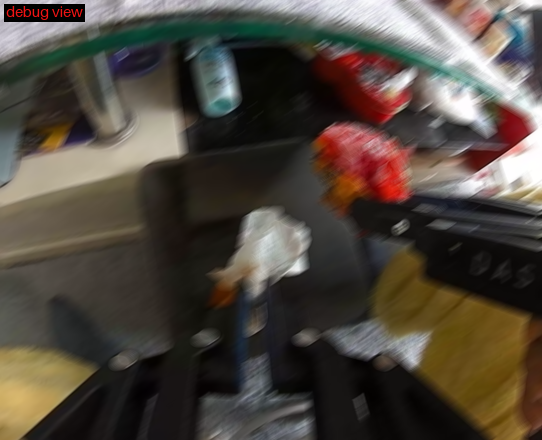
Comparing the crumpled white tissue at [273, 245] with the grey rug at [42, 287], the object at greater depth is the grey rug.
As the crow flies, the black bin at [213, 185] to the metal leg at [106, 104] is 134 millimetres.
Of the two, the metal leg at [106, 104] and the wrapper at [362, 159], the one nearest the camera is the wrapper.
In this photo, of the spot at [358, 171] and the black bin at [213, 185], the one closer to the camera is the spot at [358, 171].
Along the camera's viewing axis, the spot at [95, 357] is 329 millimetres out.
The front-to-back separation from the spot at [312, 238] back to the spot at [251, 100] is 63 millimetres.
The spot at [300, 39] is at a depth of 129 millimetres.
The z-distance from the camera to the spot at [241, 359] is 73 millimetres.
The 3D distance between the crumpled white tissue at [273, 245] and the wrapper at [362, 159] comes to 69 millimetres.
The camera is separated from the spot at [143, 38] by 98 millimetres.
